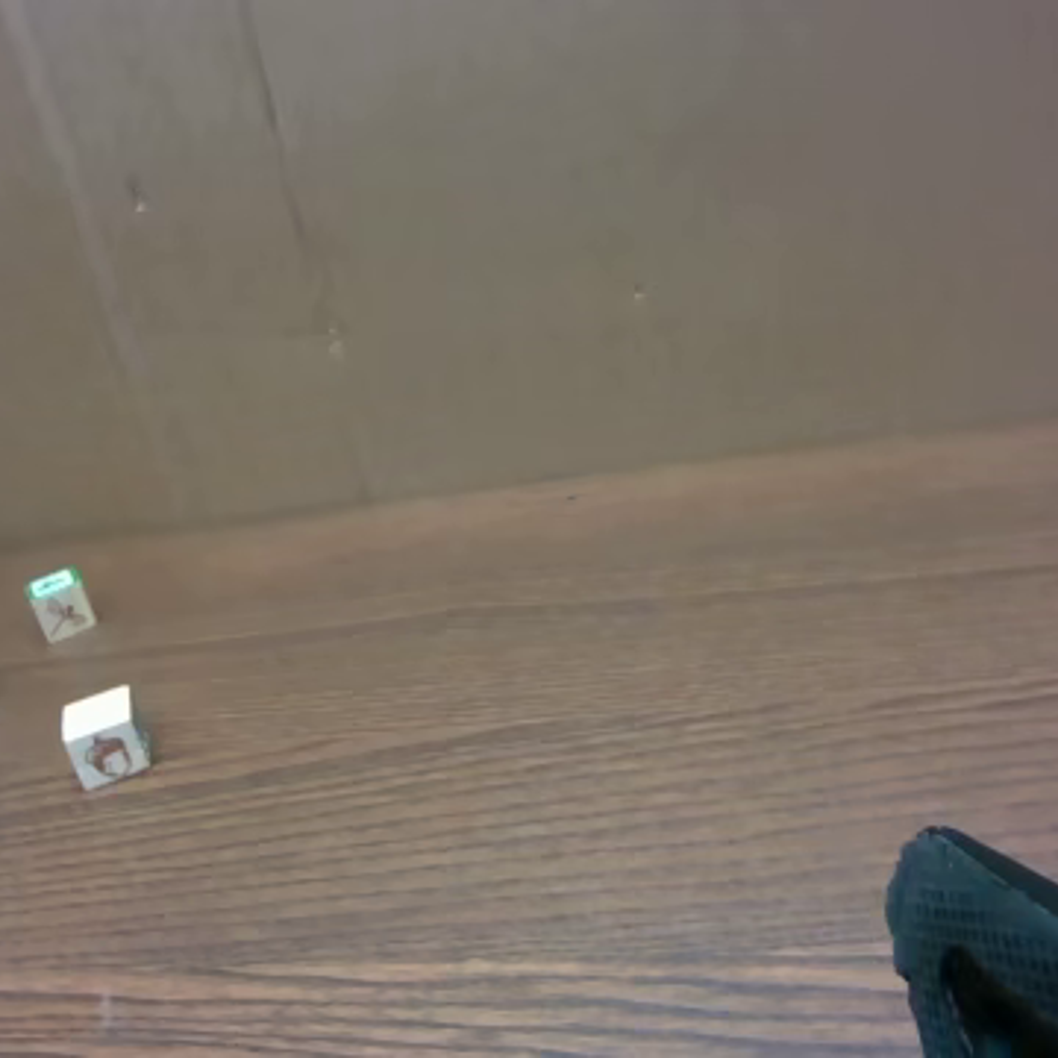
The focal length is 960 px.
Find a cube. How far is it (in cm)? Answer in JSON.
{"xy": [110, 747], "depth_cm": 42.1}
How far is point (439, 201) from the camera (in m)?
0.560
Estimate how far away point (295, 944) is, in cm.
32.3
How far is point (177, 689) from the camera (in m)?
0.489
